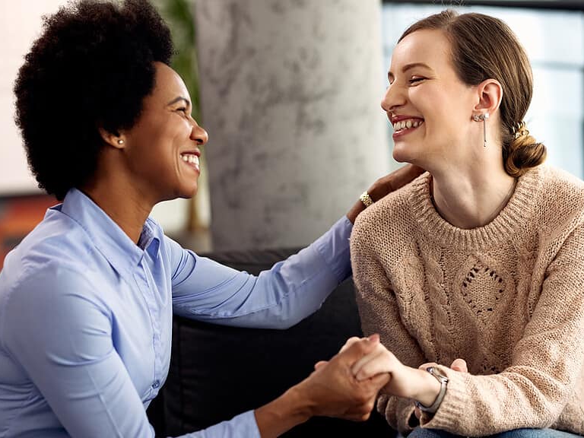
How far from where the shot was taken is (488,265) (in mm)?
1748

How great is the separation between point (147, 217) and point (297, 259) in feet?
1.44

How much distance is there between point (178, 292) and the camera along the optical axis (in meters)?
1.90

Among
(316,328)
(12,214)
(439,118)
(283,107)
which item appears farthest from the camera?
(12,214)

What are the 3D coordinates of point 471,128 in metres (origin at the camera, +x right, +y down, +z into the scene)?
(0.36, -0.18, 1.71)

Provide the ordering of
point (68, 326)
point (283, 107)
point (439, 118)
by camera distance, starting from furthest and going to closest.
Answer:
point (283, 107) > point (439, 118) > point (68, 326)

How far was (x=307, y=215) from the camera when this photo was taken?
245 cm

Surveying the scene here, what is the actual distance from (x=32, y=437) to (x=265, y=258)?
0.79m

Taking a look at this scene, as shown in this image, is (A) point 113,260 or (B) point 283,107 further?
(B) point 283,107

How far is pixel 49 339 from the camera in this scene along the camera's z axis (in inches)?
54.7

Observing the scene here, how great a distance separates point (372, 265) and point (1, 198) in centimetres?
573

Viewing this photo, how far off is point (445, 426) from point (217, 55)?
134 centimetres

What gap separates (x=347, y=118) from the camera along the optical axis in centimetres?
246

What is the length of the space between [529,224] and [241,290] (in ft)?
2.16

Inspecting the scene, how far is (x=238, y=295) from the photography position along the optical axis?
195 cm

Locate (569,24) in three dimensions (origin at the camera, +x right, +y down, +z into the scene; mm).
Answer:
(1087, -760, 3336)

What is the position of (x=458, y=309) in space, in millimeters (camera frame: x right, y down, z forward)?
(345, 187, 1773)

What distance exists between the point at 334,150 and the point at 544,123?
4.80 ft

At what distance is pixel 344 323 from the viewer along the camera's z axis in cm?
203

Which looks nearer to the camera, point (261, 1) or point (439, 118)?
point (439, 118)

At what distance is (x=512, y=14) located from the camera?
3.41 meters

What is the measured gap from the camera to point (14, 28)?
6.72 m
